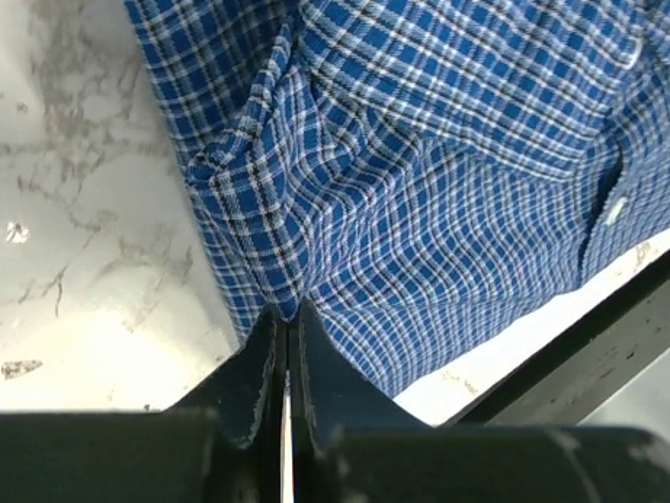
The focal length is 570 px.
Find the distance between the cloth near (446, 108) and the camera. Roughly 6.3 in.
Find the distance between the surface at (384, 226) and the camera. Roughly 7.6 in.
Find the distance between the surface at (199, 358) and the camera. Roughly 8.0 in.
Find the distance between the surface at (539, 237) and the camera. Roughly 9.7 in.
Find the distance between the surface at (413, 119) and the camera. Roughly 6.2 in.
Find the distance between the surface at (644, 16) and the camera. Roughly 6.6 in.
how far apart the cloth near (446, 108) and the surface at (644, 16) Somewhere around 2.6 in.
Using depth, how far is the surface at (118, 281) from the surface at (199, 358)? They're about 2.0 in apart.
